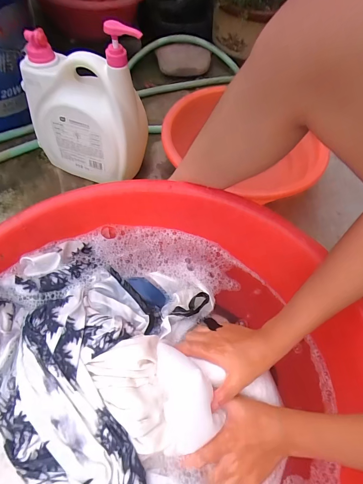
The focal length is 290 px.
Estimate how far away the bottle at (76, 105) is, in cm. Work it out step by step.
Edge pixels: (108, 20), (107, 182)
Actual size ≈ 33.9 cm
Size in the image = √((108 - 107)² + (182 - 20)²) = 162 px
Distance = focal length × actual size / size in the image = 290 × 33.9 / 162 = 60.7 cm
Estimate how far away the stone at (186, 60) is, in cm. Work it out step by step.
Edge pixels: (157, 60), (211, 60)
Actual size ≈ 18.0 cm
Size in the image = 211 - 157 = 54 px
Distance = focal length × actual size / size in the image = 290 × 18.0 / 54 = 96.7 cm
